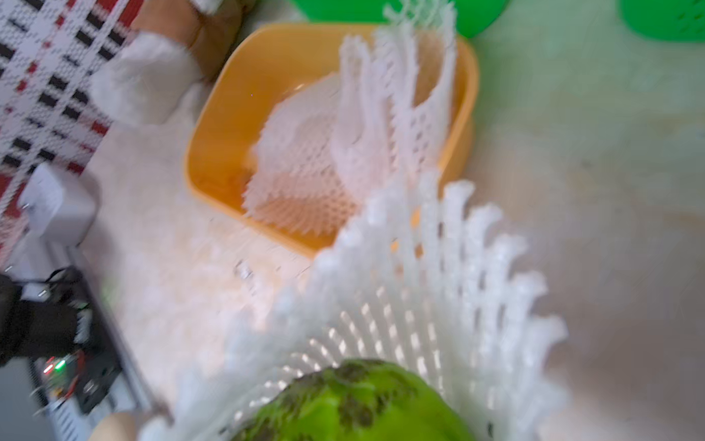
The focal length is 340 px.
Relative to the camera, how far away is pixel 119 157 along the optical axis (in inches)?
20.13

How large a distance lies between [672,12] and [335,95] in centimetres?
20.0

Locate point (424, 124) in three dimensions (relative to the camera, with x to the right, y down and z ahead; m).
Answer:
(0.038, -0.047, 0.188)

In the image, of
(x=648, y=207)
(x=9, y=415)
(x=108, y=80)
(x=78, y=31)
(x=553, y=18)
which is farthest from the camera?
(x=78, y=31)

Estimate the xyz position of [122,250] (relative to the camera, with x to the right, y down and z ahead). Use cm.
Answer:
(-30.1, 3.7, 43.5)

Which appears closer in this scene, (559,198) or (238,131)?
(559,198)

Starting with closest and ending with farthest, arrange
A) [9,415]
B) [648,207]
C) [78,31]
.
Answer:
[648,207]
[9,415]
[78,31]

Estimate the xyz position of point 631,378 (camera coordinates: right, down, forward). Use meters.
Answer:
(0.149, 0.079, 0.183)

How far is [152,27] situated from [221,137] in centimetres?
17.1

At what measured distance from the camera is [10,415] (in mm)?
431

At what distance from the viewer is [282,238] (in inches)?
9.30

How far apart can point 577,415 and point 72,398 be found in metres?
0.494

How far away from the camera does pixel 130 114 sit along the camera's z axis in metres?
0.357

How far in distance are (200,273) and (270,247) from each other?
9.5 centimetres

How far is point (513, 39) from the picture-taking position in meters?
0.280

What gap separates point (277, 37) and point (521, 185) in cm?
24.3

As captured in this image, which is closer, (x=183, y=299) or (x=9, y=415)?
(x=183, y=299)

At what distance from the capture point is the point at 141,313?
1.245ft

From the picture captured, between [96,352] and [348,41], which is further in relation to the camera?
[96,352]

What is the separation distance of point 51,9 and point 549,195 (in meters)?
0.698

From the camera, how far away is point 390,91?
0.622 feet

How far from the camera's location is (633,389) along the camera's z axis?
0.181 metres

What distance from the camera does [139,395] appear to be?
33.6 cm
